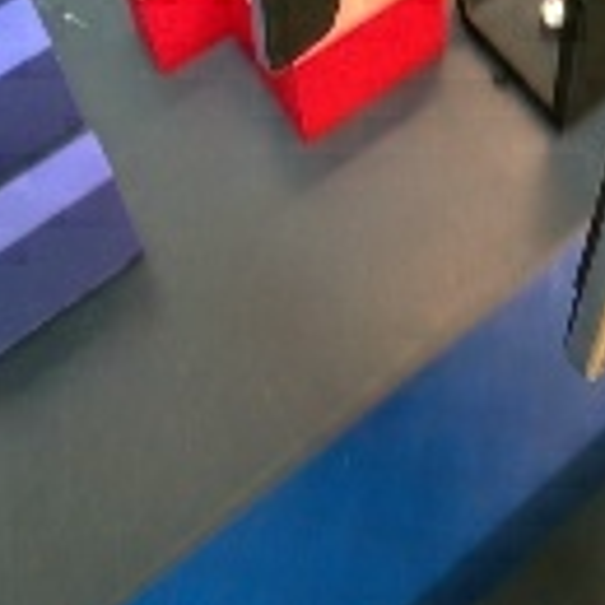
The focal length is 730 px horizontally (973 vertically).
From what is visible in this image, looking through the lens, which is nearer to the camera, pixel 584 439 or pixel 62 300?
pixel 584 439

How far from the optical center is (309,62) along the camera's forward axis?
0.860 ft

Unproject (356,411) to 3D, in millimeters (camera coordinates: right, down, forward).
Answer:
(17, 26, 228)

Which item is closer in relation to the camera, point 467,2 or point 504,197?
point 504,197

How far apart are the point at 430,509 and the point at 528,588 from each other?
0.045 meters

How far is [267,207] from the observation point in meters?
0.271

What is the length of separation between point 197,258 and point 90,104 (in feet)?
0.271

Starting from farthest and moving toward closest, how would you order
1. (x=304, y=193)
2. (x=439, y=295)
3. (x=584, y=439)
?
(x=304, y=193), (x=439, y=295), (x=584, y=439)

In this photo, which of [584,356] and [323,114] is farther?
[323,114]

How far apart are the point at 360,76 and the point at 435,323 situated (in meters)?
0.084

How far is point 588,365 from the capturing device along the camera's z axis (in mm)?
133

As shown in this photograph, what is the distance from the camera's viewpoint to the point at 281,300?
9.89 inches

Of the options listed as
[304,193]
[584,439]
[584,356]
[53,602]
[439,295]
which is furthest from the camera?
[304,193]

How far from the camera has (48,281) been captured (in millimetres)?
255

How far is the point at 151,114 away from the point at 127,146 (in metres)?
0.015

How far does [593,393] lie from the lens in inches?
6.97

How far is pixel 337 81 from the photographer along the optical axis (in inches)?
10.76

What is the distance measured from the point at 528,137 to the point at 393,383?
0.094m

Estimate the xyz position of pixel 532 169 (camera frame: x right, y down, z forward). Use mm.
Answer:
(84, -37, 260)

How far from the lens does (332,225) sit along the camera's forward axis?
26.3cm

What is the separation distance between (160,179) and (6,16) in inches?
3.00

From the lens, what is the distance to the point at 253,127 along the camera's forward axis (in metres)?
0.290

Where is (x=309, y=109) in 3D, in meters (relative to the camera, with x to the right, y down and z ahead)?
(0.003, -0.054, 0.274)
